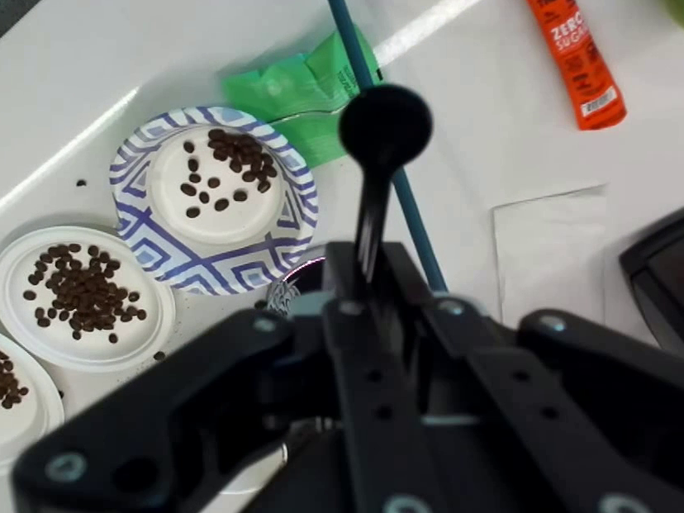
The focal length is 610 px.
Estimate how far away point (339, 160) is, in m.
0.438
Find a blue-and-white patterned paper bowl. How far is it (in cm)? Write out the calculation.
Location: (217, 254)
Edge pixels: (118, 215), (314, 185)
Span in the image = √((314 − 118)² + (215 − 185)²) = 198 px
True span ≈ 14.0 cm
Depth = focal length × true span / span in the image = 610 × 14.0 / 198 = 43.1 cm
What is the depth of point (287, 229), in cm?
44.3
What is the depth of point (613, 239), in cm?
46.2
